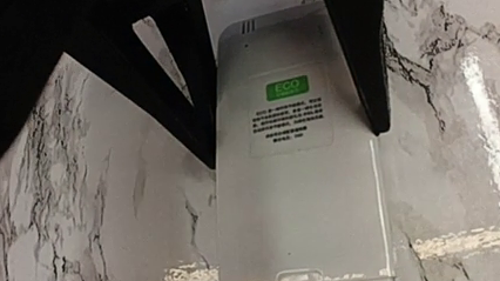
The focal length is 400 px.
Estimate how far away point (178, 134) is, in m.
0.13
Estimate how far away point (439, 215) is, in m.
0.12
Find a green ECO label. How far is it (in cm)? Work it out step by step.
Position in the image: (294, 86)
Endpoints: (266, 93), (307, 83)
Apparent size = √((307 − 266)² + (93 − 83)²) = 42 px
True size ≈ 1.4 cm
Depth = focal length × true size ÷ apparent size = 400 × 1.4 ÷ 42 = 13.3 cm
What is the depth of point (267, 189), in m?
0.12
